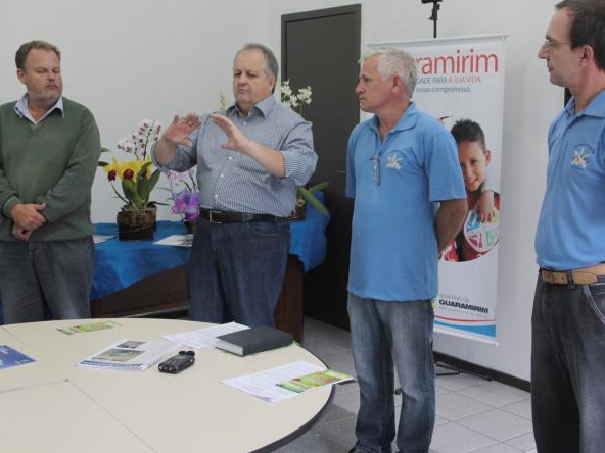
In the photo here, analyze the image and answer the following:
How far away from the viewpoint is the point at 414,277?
2643 mm

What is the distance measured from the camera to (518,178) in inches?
151

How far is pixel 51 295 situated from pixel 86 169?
21.5 inches

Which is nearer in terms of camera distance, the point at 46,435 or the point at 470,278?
the point at 46,435

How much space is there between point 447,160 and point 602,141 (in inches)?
24.6

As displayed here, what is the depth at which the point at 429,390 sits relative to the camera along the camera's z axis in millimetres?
2707

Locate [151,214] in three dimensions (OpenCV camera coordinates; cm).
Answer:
(-84, -7, 418)

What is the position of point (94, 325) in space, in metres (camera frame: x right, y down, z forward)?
(-0.64, 0.31, 2.33)

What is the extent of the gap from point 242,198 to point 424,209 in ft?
2.53

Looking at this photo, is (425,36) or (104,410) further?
(425,36)

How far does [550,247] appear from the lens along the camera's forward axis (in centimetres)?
213

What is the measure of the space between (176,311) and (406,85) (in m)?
3.04

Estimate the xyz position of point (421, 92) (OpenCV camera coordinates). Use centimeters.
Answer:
(64, -72, 401)

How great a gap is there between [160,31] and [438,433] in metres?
3.45

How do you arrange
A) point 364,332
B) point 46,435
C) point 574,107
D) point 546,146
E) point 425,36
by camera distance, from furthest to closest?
1. point 425,36
2. point 546,146
3. point 364,332
4. point 574,107
5. point 46,435

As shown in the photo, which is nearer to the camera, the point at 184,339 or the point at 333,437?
the point at 184,339

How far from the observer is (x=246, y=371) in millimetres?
1910

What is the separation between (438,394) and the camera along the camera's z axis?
3.82 meters

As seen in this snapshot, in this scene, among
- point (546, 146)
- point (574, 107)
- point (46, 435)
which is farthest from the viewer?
point (546, 146)

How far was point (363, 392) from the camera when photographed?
2.86 metres

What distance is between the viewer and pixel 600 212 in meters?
2.03

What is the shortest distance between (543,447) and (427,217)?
0.86 meters

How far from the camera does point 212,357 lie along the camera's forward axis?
6.64ft
